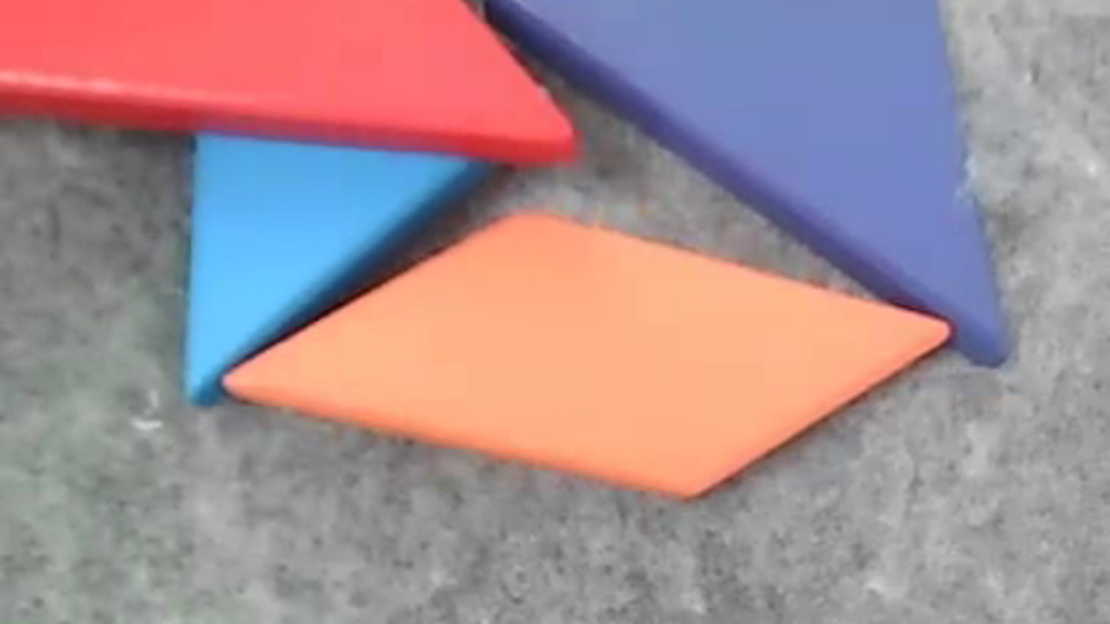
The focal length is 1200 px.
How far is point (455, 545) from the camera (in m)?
0.134
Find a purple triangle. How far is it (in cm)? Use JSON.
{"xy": [790, 94], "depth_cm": 13.4}
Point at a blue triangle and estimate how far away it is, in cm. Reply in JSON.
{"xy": [285, 227], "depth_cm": 12.4}
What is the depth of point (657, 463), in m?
0.129
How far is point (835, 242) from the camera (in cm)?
13.5
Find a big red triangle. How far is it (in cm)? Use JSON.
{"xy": [168, 1], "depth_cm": 11.7}
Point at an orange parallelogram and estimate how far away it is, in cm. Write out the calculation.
Pixel: (577, 357)
Endpoints: (561, 469), (615, 231)
Apparent span = √((615 - 561)² + (469 - 231)²) = 244 px
Actual span ≈ 2.6 cm
Distance from the camera = focal length · actual span / apparent span = 1200 · 2.6 / 244 = 12.8 cm
